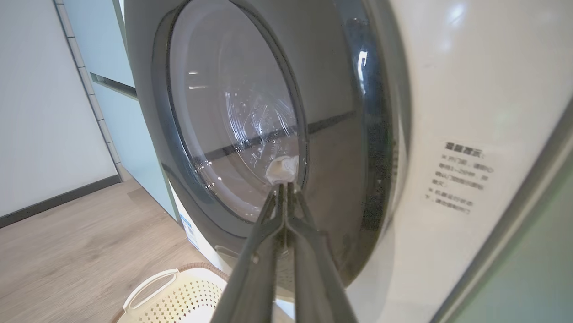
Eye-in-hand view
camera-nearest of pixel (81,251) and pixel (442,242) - Pixel (442,242).
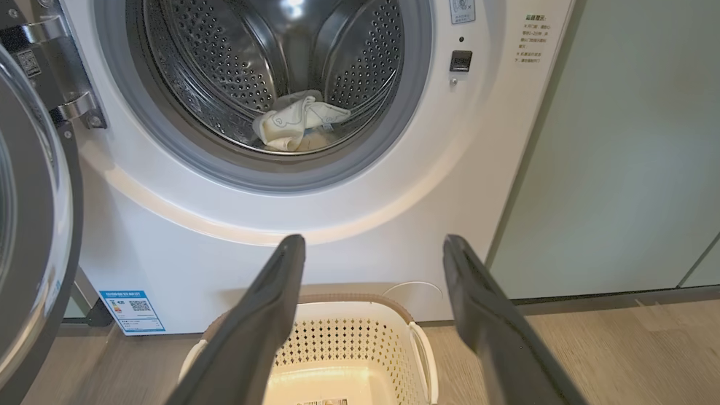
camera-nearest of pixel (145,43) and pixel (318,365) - Pixel (145,43).
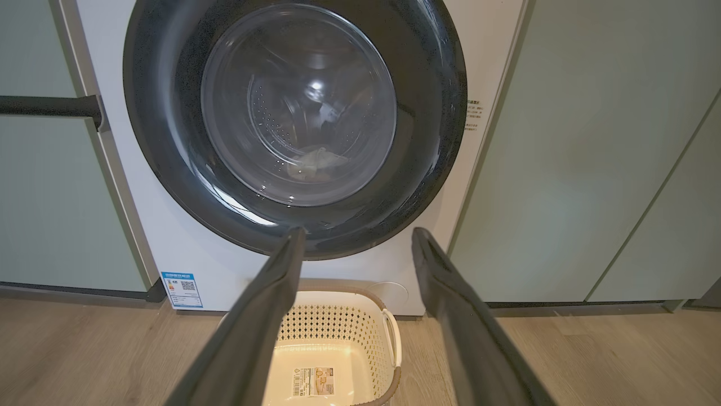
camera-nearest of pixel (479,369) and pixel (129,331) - Pixel (479,369).
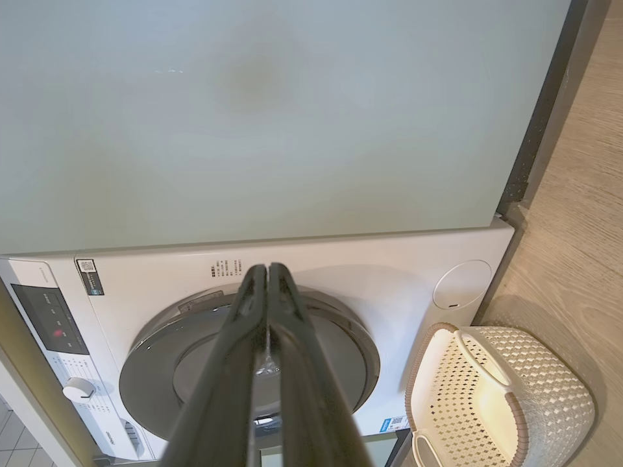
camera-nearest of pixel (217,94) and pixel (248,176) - Pixel (217,94).
